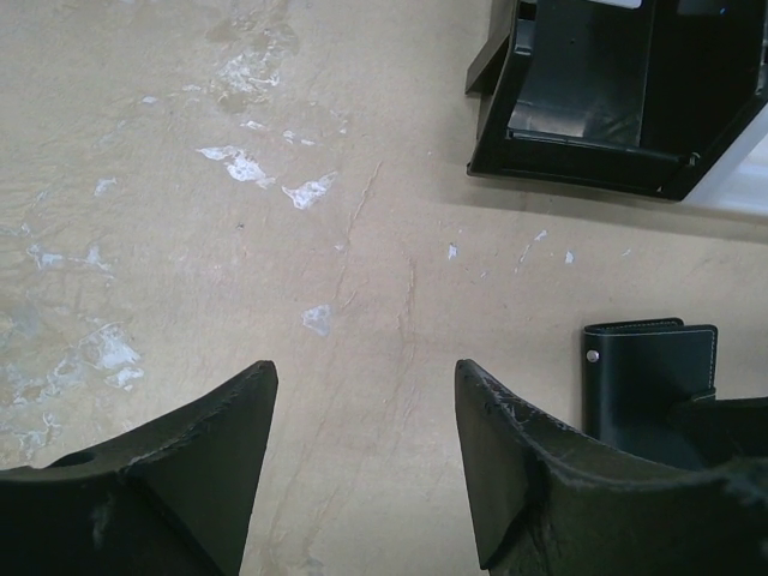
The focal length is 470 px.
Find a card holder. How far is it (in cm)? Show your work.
Location: (646, 366)
Edge pixels: (583, 389), (714, 394)
Span in the image = sqrt((714 - 583)^2 + (394 - 389)^2) = 131 px
True span ≈ 7.8 cm
Depth = focal length * true span / span in the image = 470 * 7.8 / 131 = 28.0 cm
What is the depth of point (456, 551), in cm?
27.8
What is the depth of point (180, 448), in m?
0.079
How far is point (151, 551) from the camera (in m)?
0.068
